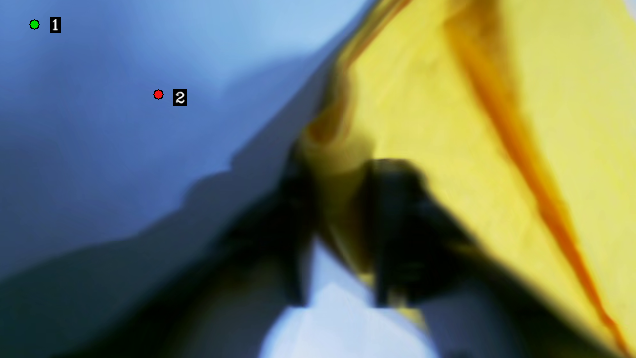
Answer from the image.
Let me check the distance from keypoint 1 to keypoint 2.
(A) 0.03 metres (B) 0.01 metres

A

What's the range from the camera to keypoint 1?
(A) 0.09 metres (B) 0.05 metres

A

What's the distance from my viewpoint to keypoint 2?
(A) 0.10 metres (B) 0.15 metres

A

